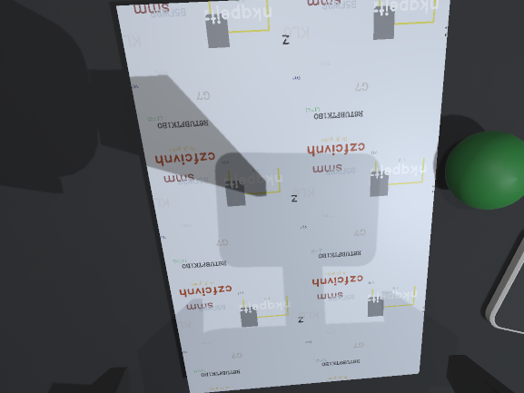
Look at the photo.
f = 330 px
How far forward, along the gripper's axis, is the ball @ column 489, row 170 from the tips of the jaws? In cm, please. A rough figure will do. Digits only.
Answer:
7
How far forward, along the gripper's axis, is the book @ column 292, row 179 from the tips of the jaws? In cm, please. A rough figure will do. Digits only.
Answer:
10
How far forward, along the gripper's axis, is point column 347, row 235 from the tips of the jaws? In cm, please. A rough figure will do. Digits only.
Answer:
10
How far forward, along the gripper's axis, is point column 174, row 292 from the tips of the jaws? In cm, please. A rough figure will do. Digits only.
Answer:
10
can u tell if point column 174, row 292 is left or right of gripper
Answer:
left
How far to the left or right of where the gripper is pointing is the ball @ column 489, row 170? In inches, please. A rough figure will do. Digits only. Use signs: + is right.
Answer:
4
